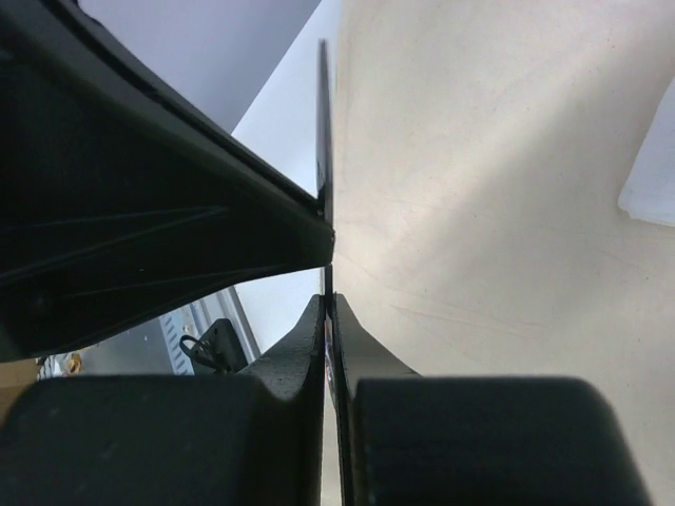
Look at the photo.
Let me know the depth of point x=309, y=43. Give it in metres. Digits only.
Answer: 0.360
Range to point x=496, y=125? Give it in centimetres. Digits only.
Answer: 24.1
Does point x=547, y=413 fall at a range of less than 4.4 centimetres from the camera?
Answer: yes
